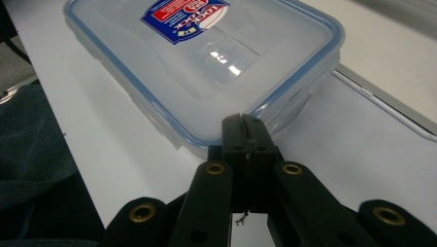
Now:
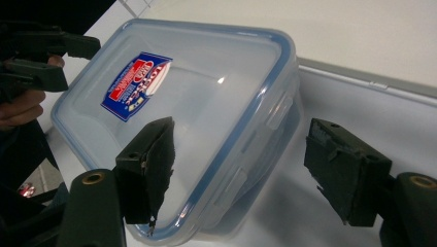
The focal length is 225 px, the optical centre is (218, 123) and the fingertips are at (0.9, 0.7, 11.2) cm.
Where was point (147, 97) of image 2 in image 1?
[201, 29]
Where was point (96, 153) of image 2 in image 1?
[131, 64]
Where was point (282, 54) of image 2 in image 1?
[334, 39]
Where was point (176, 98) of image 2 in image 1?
[233, 40]
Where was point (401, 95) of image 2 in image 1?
[381, 106]
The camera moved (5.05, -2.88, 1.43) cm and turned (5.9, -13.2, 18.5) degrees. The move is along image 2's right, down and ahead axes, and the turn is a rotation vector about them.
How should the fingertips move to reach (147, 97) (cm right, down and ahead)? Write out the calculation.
In image 1: (201, 29)
Lens distortion: small
Without the rotation = (201, 29) rotated by (-5.9, 13.2, -18.5) degrees = (228, 57)
Parallax in x = 228 − 147 = 81 px
Pixels from centre = 228 − 218 = 10 px
Depth = (focal length × move right − pixels from centre × move ahead) ÷ parallax = (225 × 5.05 − 10 × 1.43) ÷ 81 = (1136.25 − 14.3) ÷ 81 = 1121.95 ÷ 81 = 13.9 cm
Right of the camera = (x − centre x) × depth ÷ focal length = (147 − 218) × 13.9 ÷ 225 = -4.4 cm
Down from the camera = (y − centre y) × depth ÷ focal length = (97 − 123) × 13.9 ÷ 225 = -1.6 cm
From the fingertips = (right, down, depth) − fingertips = (-4.4, -1.6, 13.9) − (0.9, 0.7, 11.2) = (-5.3, -2.3, 2.7) cm
Between the fingers? no
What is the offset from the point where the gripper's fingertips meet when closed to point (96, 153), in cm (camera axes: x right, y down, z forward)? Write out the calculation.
In image 1: (131, 64)
Lens distortion: small
Without the rotation = (131, 64) rotated by (-5.9, 13.2, -18.5) degrees = (177, 111)
Parallax in x = 177 − 96 = 81 px
Pixels from centre = 177 − 218 = -41 px
Depth = (focal length × move right − pixels from centre × move ahead) ÷ parallax = (225 × 5.05 − (-41) × 1.43) ÷ 81 = (1136.25 − (-58.63)) ÷ 81 = 1194.88 ÷ 81 = 14.8 cm
Right of the camera = (x − centre x) × depth ÷ focal length = (96 − 218) × 14.8 ÷ 225 = -8.0 cm
Down from the camera = (y − centre y) × depth ÷ focal length = (153 − 123) × 14.8 ÷ 225 = 2.0 cm
From the fingertips = (right, down, depth) − fingertips = (-8.0, 2.0, 14.8) − (0.9, 0.7, 11.2) = (-8.9, 1.3, 3.6) cm
Between the fingers? no
